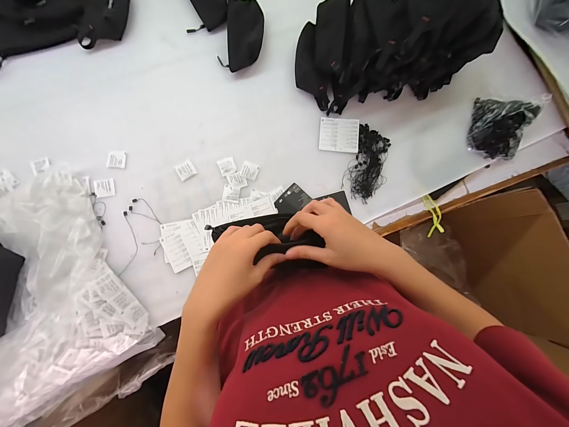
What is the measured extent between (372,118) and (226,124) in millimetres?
376

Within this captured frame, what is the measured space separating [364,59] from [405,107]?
19.1 cm

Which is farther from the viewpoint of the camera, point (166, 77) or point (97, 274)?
point (166, 77)

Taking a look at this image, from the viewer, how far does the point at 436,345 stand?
0.19 meters

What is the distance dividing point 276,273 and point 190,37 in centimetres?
65.2

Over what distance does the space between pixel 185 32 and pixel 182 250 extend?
0.56 meters

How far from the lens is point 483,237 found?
102.5cm

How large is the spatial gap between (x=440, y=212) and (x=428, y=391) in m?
0.53

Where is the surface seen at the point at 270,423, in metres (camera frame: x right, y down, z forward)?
(-0.010, 0.156, 0.180)

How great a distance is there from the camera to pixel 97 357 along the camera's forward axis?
0.48m

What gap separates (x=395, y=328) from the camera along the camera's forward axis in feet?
0.69

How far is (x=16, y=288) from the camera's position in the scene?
0.50 meters

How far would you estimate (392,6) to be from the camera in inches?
18.38

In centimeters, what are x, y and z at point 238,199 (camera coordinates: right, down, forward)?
(-11.1, -3.3, 57.9)

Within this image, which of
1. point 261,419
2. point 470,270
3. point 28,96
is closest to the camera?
point 261,419

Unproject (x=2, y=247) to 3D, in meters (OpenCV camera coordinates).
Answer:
(-0.590, 0.071, 0.507)

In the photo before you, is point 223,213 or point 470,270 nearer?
point 223,213

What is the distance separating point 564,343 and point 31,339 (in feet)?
5.03

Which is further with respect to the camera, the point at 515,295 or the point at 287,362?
the point at 515,295

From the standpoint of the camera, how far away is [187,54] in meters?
0.63

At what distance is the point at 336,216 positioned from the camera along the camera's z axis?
31.1 cm

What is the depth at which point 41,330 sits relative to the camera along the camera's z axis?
18.08 inches

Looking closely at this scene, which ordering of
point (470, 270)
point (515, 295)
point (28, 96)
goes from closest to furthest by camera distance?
point (28, 96)
point (515, 295)
point (470, 270)
